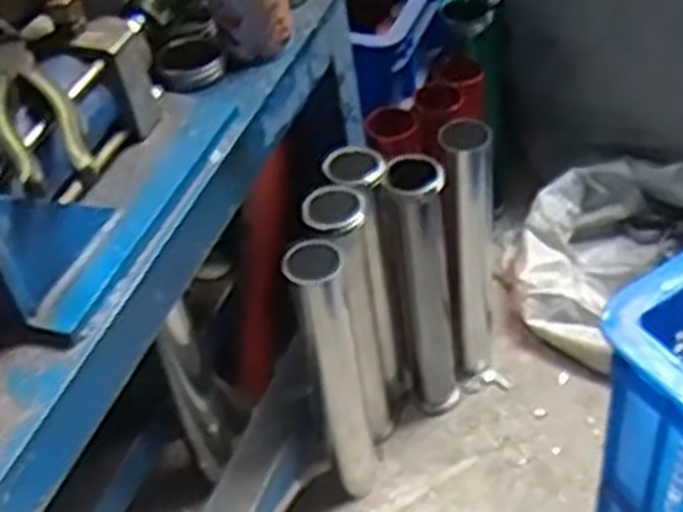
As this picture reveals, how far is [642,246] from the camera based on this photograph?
1275 mm

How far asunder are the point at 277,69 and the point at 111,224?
21.6 cm

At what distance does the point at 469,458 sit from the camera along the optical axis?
1.122 m

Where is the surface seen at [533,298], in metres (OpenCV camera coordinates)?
(0.243, 0.054, 1.218)

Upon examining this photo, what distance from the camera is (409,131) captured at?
100.7 cm

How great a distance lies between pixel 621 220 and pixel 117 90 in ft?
2.542

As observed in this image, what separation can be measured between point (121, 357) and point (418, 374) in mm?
547

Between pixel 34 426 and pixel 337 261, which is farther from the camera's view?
pixel 337 261

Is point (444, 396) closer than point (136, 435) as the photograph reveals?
No

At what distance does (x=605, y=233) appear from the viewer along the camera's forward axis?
4.200ft

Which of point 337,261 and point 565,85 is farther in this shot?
point 565,85

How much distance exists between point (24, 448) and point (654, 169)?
91.5 cm

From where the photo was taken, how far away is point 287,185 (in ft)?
3.525

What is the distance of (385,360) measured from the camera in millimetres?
1134

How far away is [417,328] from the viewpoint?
1.102 m

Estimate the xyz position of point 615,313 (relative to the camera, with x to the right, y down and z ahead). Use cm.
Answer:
(17.6, 3.7, 61.7)

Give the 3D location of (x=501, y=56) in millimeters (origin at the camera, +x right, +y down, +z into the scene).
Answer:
(219, -272, 1324)

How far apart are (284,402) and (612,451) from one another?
39.0cm

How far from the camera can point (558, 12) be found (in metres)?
1.250

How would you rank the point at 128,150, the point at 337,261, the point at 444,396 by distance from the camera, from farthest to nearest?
the point at 444,396 > the point at 337,261 > the point at 128,150

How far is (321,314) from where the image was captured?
91.6 cm

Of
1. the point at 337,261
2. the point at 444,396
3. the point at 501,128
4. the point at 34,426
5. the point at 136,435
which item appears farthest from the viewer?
the point at 501,128

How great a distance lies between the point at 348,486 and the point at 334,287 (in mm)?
314
